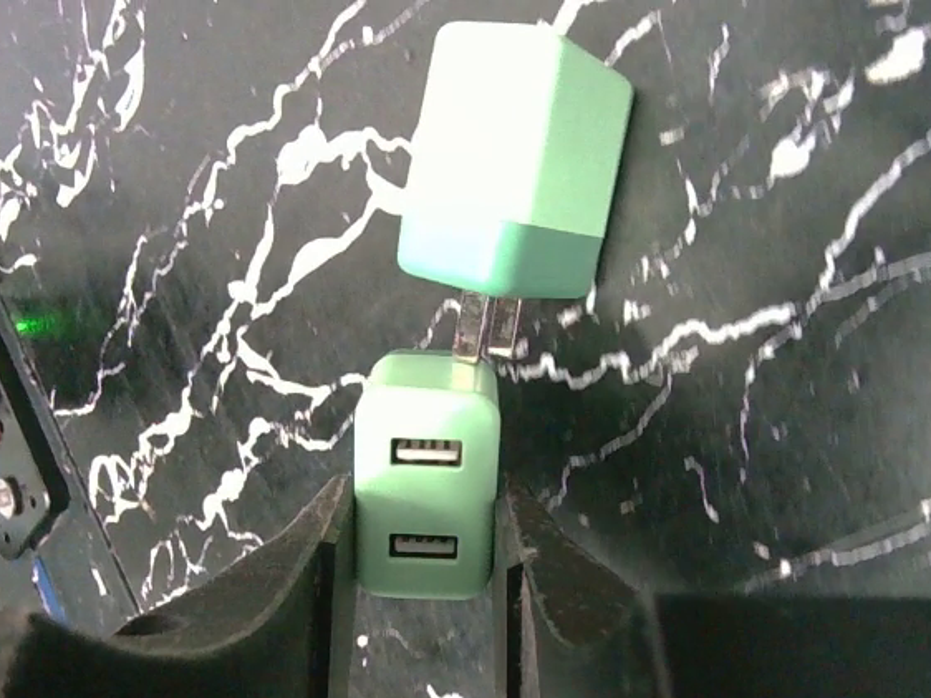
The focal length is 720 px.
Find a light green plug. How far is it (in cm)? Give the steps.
Position in the image: (428, 405)
Edges: (426, 352), (426, 597)
Size in pixels = 597 - 352 = 245 px
Actual size ≈ 4.7 cm
Distance = focal length · actual size / size in pixels = 720 · 4.7 / 245 = 13.8 cm
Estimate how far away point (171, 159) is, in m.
0.239
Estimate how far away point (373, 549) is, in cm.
13.1
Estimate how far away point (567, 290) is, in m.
0.152
